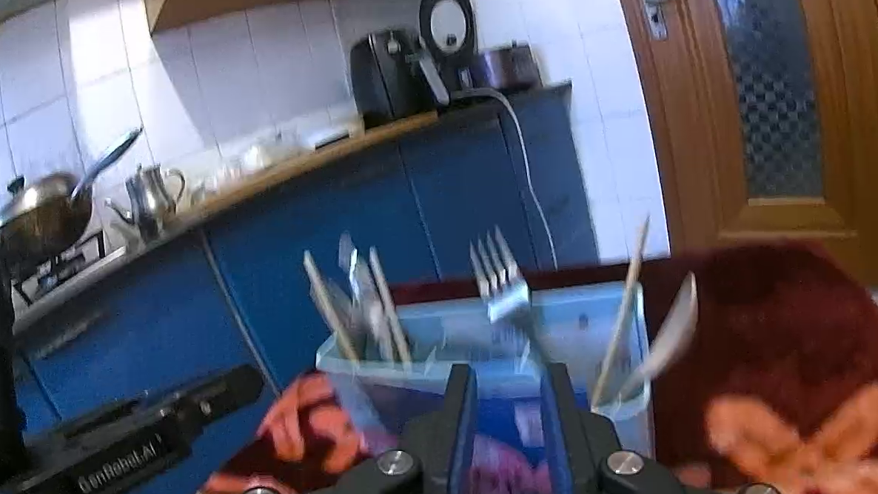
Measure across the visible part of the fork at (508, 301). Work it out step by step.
Real size ≈ 2.7 cm
Endpoints: (487, 309), (530, 294)
Apparent size = √((530 − 487)² + (309 − 294)²) = 46 px
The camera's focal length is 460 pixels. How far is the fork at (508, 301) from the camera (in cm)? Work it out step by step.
Depth = focal length × real size / apparent size = 460 × 2.7 / 46 = 27.0 cm
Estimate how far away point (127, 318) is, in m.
0.516
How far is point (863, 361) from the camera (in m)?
0.249
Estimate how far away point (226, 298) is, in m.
0.659
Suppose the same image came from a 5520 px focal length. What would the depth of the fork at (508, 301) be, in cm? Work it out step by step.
Depth = focal length × real size / apparent size = 5520 × 2.7 / 46 = 324.0 cm
